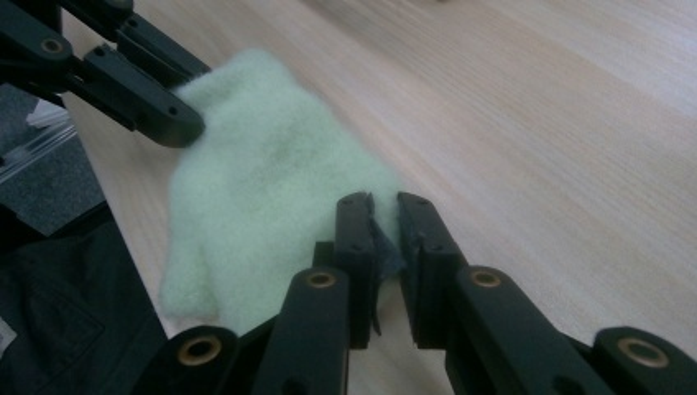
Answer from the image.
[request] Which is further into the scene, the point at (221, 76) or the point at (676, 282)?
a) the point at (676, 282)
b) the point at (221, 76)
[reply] b
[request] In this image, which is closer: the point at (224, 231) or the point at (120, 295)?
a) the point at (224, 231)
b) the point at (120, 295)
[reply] a
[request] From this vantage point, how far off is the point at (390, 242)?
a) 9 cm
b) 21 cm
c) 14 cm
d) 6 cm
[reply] a
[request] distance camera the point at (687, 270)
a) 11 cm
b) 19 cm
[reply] a
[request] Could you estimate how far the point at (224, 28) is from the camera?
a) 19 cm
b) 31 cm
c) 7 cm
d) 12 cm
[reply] a
